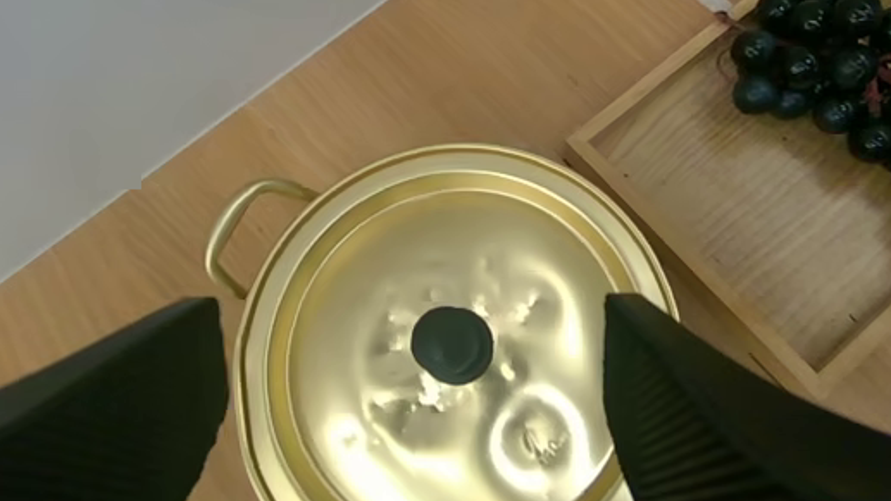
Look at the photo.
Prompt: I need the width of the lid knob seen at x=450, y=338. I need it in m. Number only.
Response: 0.03

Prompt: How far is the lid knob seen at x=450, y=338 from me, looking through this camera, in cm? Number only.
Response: 23

